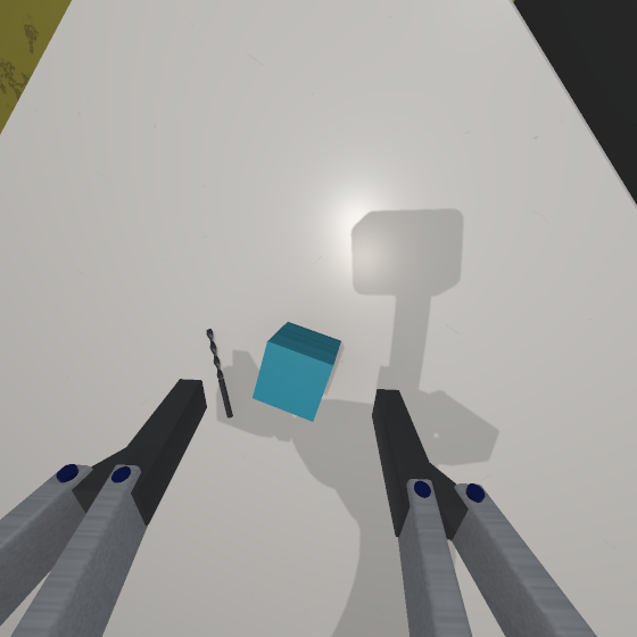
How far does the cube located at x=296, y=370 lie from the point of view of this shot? It's roughly 4.9 inches from the lens.
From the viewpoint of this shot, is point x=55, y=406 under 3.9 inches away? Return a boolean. False
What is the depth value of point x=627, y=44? 16.2 inches, roughly.
